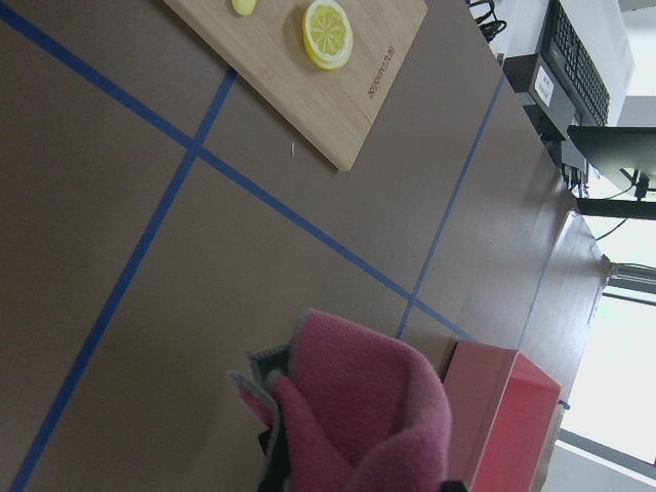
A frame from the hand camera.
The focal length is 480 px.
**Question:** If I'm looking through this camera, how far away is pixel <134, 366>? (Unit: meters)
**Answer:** 0.416 metres

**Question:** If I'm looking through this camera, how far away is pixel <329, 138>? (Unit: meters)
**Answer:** 0.514 metres

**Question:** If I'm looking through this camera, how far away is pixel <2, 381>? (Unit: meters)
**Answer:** 0.348 metres

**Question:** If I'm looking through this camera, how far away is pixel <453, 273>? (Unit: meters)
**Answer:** 0.756 metres

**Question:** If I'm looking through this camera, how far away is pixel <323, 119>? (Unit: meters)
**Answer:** 0.504 metres

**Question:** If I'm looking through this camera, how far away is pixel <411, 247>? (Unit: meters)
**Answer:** 0.669 metres

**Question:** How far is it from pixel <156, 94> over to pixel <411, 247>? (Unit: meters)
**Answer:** 0.398 metres

